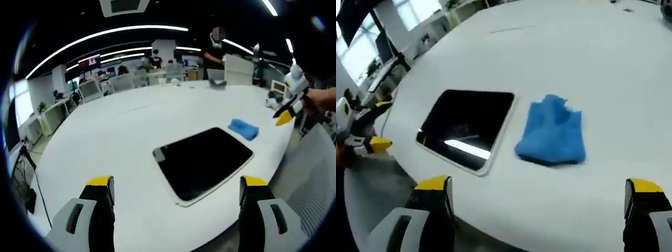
distant one of the cleaning cloth at x=550, y=130, the point at x=424, y=158 ... point at x=424, y=158
the table at x=638, y=80 depth (from camera) (centimeters) ... 19.1
shallower of the point at x=616, y=78 and the point at x=556, y=43 ... point at x=616, y=78
foreground pick, the point at x=573, y=76 vs the point at x=490, y=10 ... point at x=573, y=76
the point at x=539, y=117 z-depth (centimeters) ... 22.0
